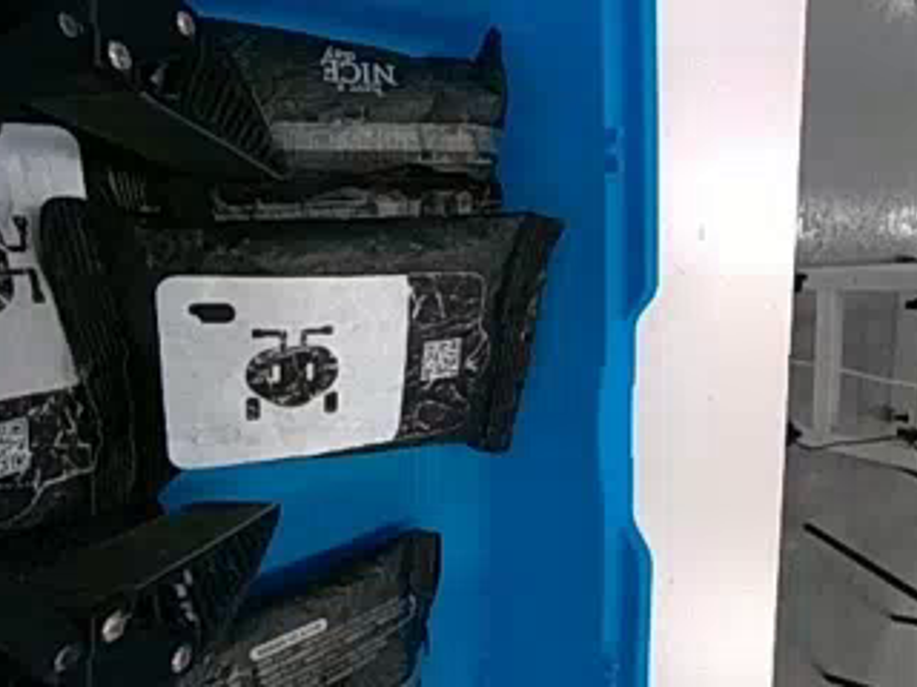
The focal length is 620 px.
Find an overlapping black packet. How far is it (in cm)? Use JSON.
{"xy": [385, 118], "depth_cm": 19.5}
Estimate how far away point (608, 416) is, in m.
0.207
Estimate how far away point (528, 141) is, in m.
0.217
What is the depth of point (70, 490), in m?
0.162
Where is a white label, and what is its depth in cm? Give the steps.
Pixel: (30, 170)
Endpoints: (30, 127), (34, 393)
Apparent size = √((34 - 30)² + (393 - 127)²) = 266 px
Actual size ≈ 6.4 cm
Depth = focal length · actual size / apparent size = 620 · 6.4 / 266 = 14.9 cm
